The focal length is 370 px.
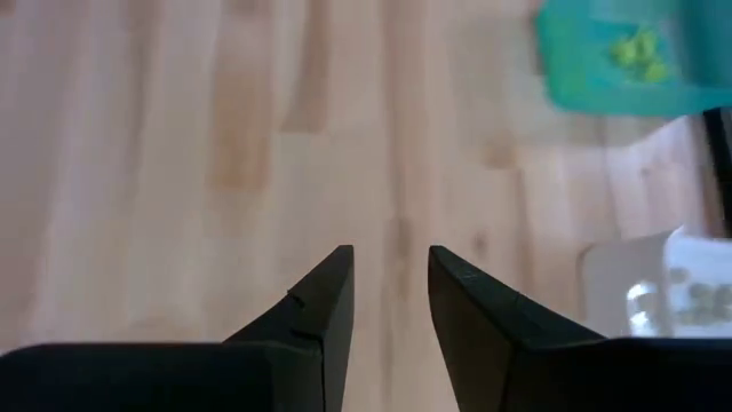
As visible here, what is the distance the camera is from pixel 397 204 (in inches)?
11.46

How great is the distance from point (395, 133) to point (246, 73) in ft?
0.405

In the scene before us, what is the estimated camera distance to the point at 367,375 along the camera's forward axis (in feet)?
0.855

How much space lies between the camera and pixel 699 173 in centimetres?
37.7

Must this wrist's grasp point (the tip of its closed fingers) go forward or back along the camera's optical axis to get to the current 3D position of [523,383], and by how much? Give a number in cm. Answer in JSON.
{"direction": "back", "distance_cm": 5.1}

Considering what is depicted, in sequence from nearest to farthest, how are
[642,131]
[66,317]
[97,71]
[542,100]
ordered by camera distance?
[66,317] < [97,71] < [542,100] < [642,131]

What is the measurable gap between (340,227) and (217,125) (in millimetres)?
115

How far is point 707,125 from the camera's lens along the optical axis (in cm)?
39.0

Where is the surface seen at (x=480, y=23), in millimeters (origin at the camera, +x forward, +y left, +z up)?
(347, -110, 170)

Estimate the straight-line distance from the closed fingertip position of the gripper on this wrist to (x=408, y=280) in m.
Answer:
0.178

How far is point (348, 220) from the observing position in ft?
0.916

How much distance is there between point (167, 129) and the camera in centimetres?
26.0

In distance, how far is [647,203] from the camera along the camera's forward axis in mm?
353

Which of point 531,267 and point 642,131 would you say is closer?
point 531,267

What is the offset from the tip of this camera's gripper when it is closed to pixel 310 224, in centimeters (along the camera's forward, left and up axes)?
(16.2, 4.9, 0.4)

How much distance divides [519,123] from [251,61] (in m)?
0.235

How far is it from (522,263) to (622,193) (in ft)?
0.439

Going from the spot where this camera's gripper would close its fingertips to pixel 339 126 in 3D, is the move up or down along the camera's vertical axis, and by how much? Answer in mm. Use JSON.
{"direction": "up", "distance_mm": 80}

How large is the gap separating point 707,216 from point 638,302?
0.193 m

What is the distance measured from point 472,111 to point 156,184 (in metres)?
0.256

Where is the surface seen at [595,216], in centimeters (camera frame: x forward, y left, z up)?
(33.5, -21.0, -1.1)

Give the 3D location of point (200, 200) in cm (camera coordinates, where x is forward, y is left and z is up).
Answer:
(25.7, 11.2, 0.3)

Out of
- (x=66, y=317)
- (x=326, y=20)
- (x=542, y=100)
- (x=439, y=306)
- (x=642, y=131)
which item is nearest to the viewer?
(x=439, y=306)

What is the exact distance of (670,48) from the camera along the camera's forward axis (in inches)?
15.55

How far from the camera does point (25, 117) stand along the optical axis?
0.787 ft

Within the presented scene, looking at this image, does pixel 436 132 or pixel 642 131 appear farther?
pixel 642 131
